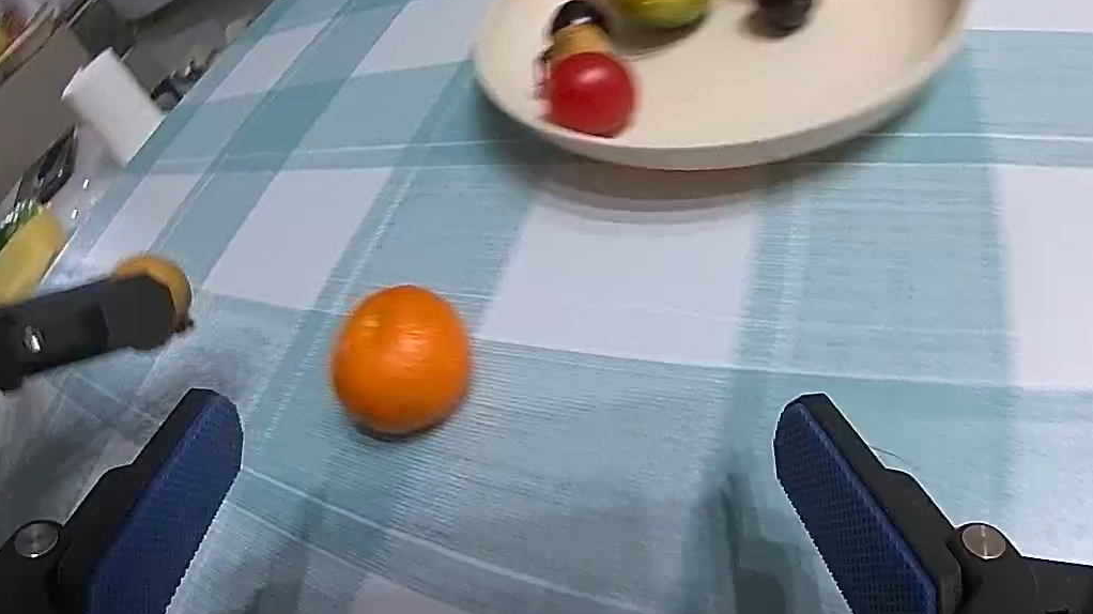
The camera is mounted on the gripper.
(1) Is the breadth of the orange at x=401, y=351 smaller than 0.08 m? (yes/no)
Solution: Yes.
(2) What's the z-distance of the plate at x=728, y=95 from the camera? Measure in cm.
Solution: 21.8 cm.
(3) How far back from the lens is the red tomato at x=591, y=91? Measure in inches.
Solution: 8.3 in.
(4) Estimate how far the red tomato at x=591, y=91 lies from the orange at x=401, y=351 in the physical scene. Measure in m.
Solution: 0.104 m.
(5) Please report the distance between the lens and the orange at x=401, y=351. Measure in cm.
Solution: 16.3 cm.
